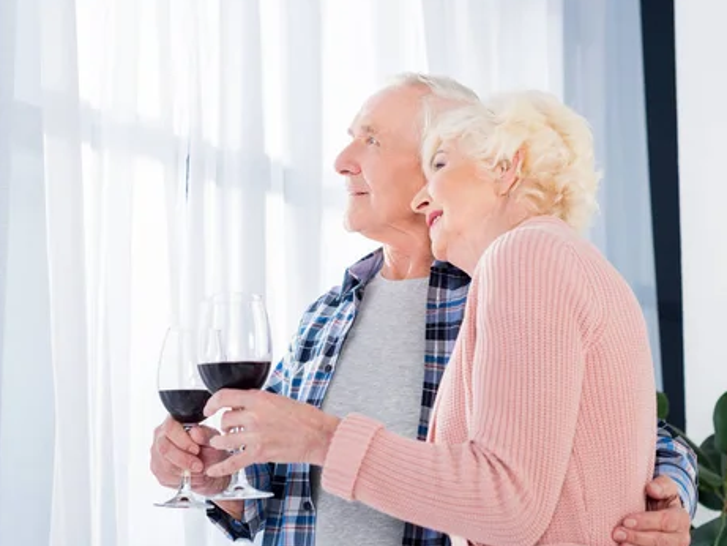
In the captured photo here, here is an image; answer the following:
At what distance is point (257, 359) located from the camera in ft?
4.62

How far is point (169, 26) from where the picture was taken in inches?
90.0

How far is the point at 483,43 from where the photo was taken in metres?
3.38

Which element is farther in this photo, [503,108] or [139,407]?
[139,407]

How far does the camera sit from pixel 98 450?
2.07 metres

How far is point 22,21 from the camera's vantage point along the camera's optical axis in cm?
195

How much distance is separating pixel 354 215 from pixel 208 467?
27.7 inches

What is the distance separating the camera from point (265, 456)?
131 centimetres

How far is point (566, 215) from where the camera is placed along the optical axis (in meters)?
1.46

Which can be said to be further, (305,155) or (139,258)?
(305,155)

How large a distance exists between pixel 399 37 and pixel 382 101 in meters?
1.00

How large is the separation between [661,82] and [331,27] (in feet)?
5.91

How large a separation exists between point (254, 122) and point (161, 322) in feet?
1.72

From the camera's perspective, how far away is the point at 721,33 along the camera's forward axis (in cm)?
406

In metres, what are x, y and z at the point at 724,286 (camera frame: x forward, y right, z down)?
(3.97, 1.30, 0.05)

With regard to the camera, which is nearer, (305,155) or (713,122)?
(305,155)

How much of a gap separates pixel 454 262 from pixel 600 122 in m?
2.53

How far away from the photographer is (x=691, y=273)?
4.07m

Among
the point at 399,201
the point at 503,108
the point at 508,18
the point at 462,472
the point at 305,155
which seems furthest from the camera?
the point at 508,18

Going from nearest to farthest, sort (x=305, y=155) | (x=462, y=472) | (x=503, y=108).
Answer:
(x=462, y=472) → (x=503, y=108) → (x=305, y=155)

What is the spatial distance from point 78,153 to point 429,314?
70cm

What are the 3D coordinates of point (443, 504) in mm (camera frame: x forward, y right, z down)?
(1187, 86, 248)

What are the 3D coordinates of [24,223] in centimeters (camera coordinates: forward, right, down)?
(192, -58, -8)
